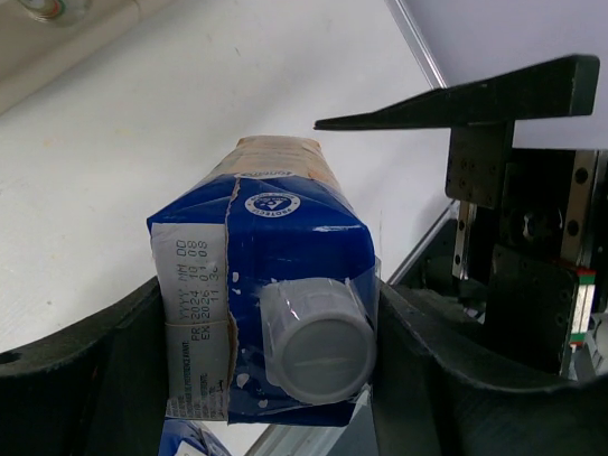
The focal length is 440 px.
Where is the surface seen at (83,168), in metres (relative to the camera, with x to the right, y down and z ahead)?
(-0.219, -0.059, 0.428)

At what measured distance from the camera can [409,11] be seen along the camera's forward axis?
697 mm

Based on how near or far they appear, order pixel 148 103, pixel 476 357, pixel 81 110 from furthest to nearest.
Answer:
1. pixel 148 103
2. pixel 81 110
3. pixel 476 357

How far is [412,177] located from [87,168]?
1.503ft

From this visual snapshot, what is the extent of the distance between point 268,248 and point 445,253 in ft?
2.04

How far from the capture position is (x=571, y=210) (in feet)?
0.56

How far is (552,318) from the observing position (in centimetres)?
17.4

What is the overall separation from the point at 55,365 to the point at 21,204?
15.80 inches

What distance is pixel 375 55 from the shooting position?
644 millimetres

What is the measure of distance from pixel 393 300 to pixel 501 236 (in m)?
0.12

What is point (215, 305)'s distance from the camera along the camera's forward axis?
0.387ft

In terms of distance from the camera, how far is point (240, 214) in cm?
11.5

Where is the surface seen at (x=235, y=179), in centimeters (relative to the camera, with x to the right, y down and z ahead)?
(-2.1, -1.5, 13.7)

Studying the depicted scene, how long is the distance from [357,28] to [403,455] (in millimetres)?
631

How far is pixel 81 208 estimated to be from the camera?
426mm

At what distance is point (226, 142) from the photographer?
0.51 meters

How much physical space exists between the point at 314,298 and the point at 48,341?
5.9 centimetres

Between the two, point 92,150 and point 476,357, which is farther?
point 92,150

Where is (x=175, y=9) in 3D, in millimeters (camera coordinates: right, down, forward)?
(-143, -243, 482)

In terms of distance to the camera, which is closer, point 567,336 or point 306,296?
point 306,296

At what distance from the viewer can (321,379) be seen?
111 mm

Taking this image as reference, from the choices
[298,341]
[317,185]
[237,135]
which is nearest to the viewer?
[298,341]

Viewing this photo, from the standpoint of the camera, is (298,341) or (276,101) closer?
(298,341)
